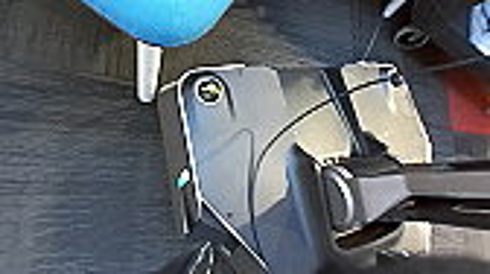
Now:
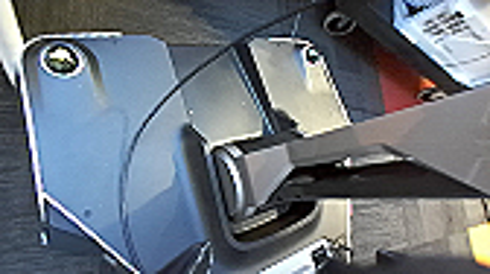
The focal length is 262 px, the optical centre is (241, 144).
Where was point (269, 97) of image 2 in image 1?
[360, 121]
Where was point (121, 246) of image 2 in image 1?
[251, 241]
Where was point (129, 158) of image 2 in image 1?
[255, 173]
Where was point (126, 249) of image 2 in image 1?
[255, 244]
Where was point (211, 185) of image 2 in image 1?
[320, 198]
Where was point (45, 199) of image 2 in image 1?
[202, 202]
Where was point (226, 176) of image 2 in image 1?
[335, 192]
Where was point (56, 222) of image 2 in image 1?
[207, 220]
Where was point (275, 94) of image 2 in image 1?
[364, 118]
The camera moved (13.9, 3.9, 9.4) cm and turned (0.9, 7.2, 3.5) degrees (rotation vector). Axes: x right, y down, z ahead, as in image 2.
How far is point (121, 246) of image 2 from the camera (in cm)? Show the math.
In image 1: (251, 241)
Lens distortion: small
Corrected for the turn = (251, 241) rotated by (-0.9, -7.2, -3.5) degrees = (224, 246)
Parallax in x = 224 - 121 = 103 px
Pixels from centre = 224 - 241 = -17 px
Depth = (focal length * move right - pixels from centre * move ahead) / parallax = (262 * 13.9 - (-17) * 9.4) / 103 = (3641.8 - (-159.8)) / 103 = 3801.6 / 103 = 36.9 cm
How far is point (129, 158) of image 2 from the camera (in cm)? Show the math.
In image 1: (255, 173)
Lens distortion: small
Corrected for the turn = (255, 173) rotated by (-0.9, -7.2, -3.5) degrees = (224, 177)
Parallax in x = 224 - 129 = 95 px
Pixels from centre = 224 - 241 = -17 px
Depth = (focal length * move right - pixels from centre * move ahead) / parallax = (262 * 13.9 - (-17) * 9.4) / 95 = (3641.8 - (-159.8)) / 95 = 3801.6 / 95 = 40.0 cm
